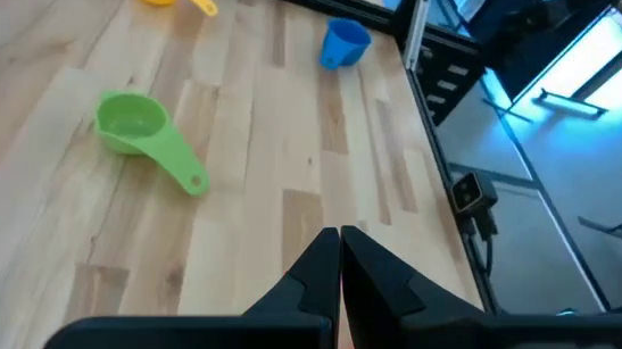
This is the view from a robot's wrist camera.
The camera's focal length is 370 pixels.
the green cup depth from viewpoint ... 0.391 m
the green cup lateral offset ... 0.191 m to the left
